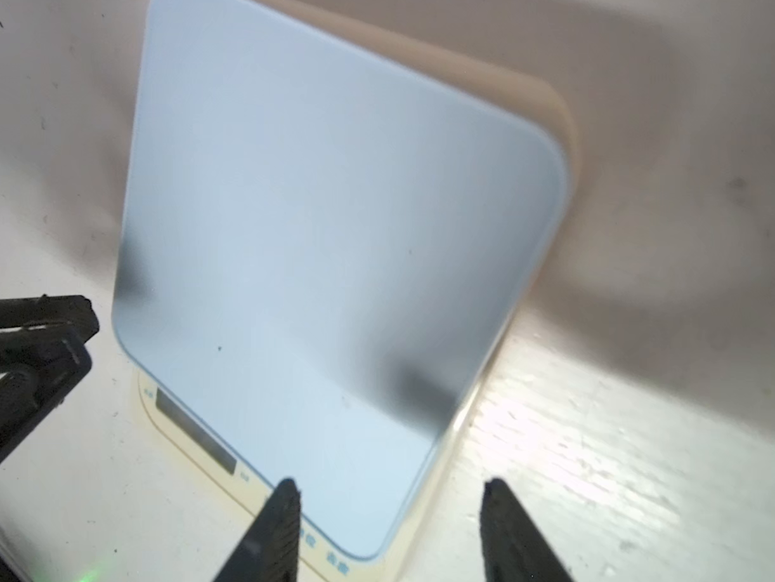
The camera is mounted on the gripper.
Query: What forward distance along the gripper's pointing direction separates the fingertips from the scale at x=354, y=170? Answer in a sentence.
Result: Along the tool axis, the scale sits beyond the tool tip by 3.8 centimetres.
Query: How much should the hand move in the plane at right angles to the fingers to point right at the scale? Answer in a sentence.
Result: In the plane normal to the approach direction, the tool must move to align with the scale by 0.9 centimetres to the left and 5.9 centimetres up.
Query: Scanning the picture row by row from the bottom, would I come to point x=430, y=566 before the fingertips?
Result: Yes.
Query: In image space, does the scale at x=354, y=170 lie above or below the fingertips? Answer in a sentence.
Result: The scale at x=354, y=170 appears above the fingertips in the picture.
